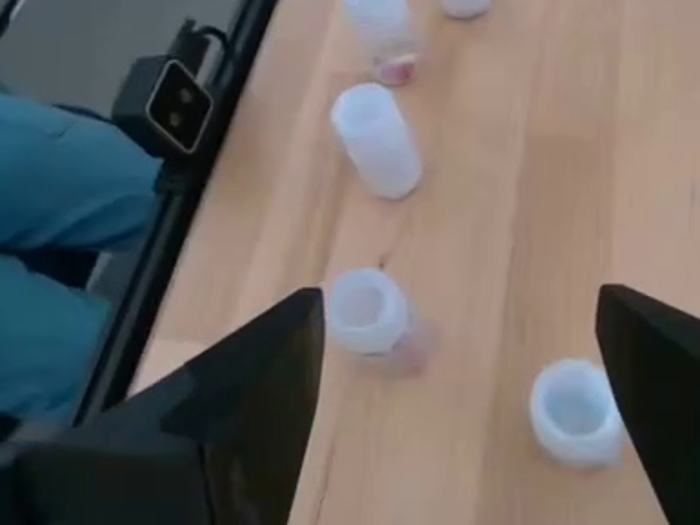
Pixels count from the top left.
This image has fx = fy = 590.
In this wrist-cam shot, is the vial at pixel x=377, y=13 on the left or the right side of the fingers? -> left
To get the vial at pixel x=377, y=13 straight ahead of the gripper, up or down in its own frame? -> up
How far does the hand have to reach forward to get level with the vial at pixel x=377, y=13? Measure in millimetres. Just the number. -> 236
